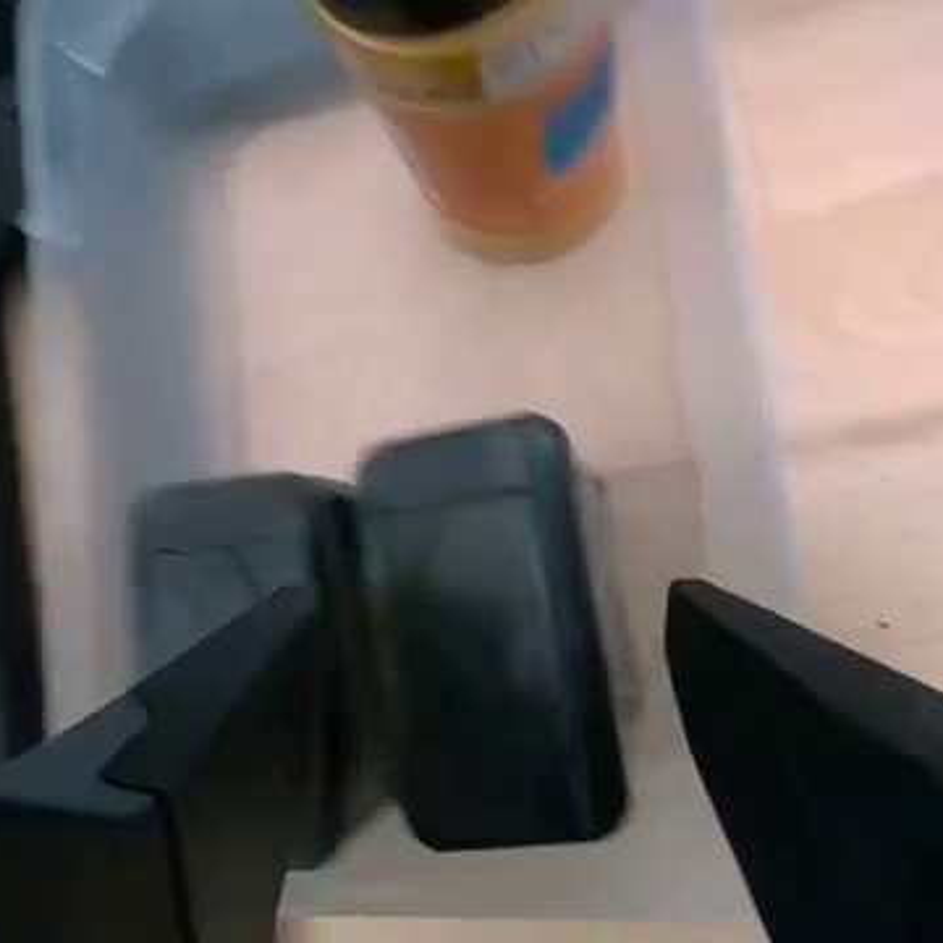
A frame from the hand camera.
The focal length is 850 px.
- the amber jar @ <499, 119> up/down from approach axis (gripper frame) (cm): up 6.3
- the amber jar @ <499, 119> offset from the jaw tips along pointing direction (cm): 5.2
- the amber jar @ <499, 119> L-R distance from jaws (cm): right 0.5
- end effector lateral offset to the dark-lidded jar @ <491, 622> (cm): right 0.1
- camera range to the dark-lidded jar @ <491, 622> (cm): 11.0
